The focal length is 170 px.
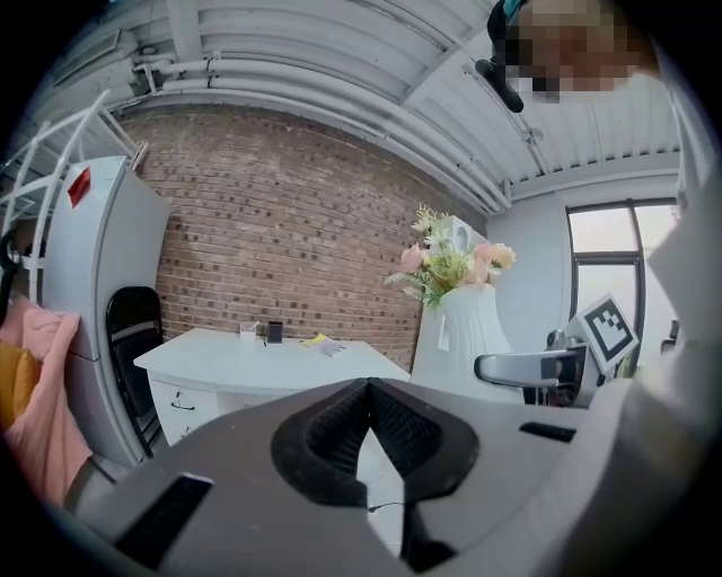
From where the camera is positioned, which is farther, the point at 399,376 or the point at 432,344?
the point at 432,344

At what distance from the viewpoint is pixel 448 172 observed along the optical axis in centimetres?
150.3

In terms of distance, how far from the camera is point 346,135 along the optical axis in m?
1.204

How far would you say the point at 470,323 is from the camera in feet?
0.554

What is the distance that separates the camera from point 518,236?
1.577m

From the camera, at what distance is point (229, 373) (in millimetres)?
515

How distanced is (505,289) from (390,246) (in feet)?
4.734

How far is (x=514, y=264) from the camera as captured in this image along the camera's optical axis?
157.0 cm

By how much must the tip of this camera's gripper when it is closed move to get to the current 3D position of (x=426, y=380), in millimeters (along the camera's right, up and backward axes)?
(549, -742, -1234)

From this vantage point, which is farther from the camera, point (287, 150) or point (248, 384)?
point (287, 150)

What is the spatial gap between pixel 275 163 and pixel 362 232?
0.842 m

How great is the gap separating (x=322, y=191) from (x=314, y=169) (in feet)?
0.635

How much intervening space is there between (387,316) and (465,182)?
1.648m

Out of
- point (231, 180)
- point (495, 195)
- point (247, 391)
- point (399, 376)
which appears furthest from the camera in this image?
point (495, 195)

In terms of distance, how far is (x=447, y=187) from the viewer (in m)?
1.717

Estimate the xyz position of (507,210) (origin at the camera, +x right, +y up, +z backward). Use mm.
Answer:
(1871, 1044, -1714)

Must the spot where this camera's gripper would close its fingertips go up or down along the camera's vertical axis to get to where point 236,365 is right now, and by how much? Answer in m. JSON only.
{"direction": "down", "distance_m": 0.265}

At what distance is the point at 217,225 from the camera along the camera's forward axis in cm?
87.0

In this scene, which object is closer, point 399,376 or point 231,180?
point 399,376

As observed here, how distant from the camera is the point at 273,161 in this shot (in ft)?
3.230

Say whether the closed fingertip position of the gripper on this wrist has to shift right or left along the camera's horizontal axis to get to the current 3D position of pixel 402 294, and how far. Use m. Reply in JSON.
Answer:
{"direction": "right", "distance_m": 0.330}

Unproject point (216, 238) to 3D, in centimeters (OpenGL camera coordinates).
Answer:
(-94.9, 33.4, -87.3)

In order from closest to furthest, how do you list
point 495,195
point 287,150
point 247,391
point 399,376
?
point 247,391
point 399,376
point 287,150
point 495,195

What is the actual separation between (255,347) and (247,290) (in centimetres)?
39.2

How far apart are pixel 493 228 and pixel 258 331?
9.115ft

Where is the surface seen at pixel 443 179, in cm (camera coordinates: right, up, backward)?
(91.7, 126.1, -164.2)

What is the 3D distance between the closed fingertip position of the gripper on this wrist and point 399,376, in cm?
75.5
